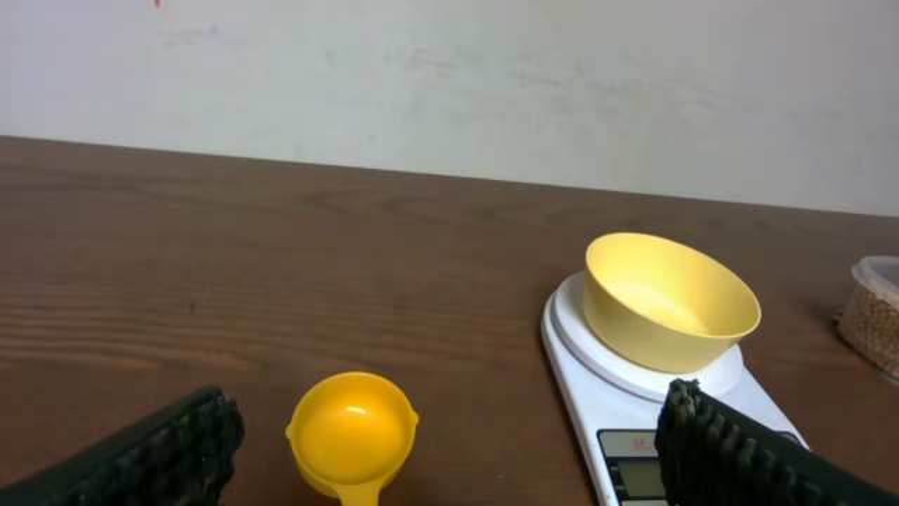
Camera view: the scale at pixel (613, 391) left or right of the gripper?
Pretty sure it's right.
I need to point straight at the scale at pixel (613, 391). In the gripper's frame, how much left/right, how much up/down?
It's 105 millimeters right and 140 millimeters down in the gripper's frame.
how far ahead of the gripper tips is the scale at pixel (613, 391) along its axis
Around 157 millimeters to go.
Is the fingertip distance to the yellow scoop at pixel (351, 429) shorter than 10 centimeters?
no
